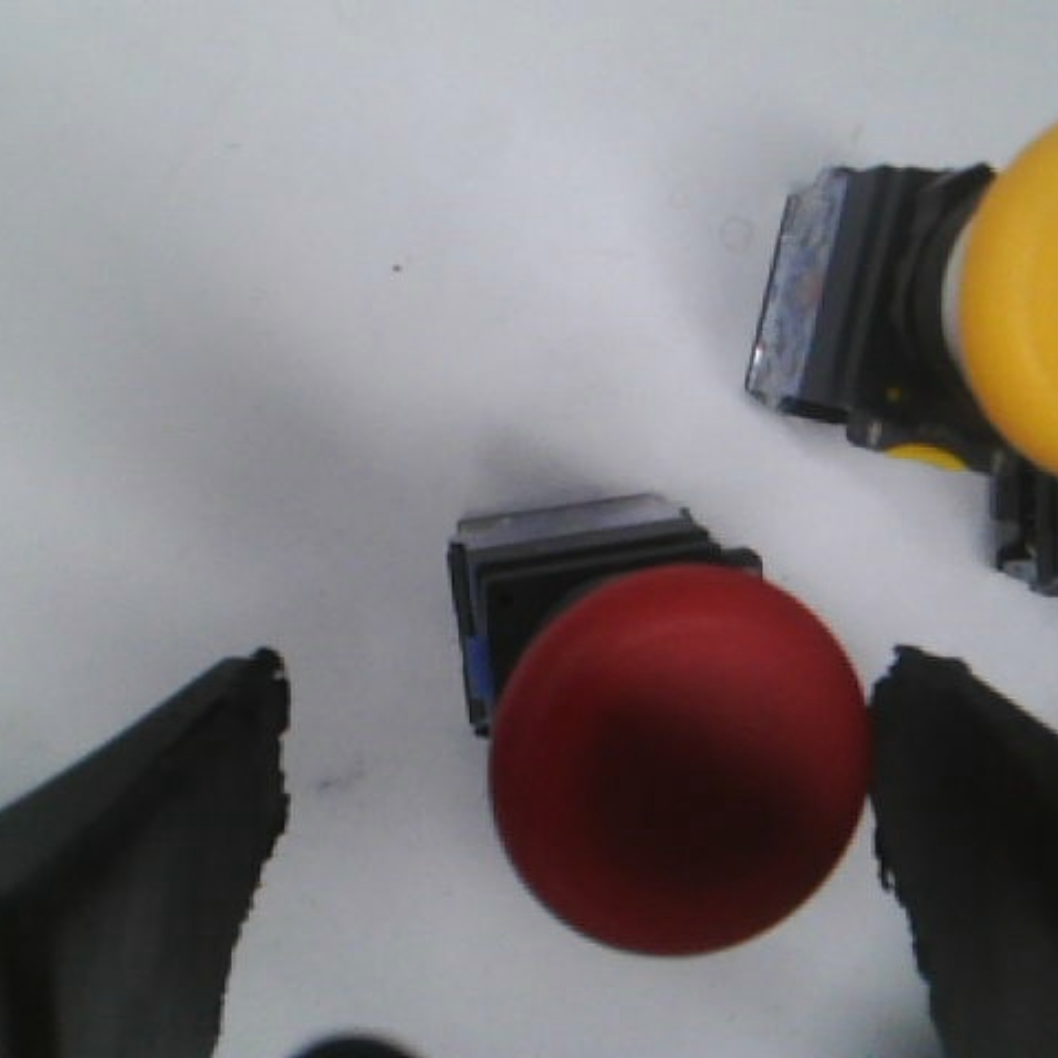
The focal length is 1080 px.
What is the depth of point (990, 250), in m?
0.108
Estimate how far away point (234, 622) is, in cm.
17.1
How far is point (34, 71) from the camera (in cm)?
15.8
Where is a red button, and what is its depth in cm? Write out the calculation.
Pixel: (679, 743)
Edges: (679, 565), (679, 953)
Size in the image = 953 - 565 = 388 px
Physical size ~ 3.9 cm
Depth = focal length * physical size / size in the image = 1080 * 3.9 / 388 = 10.9 cm
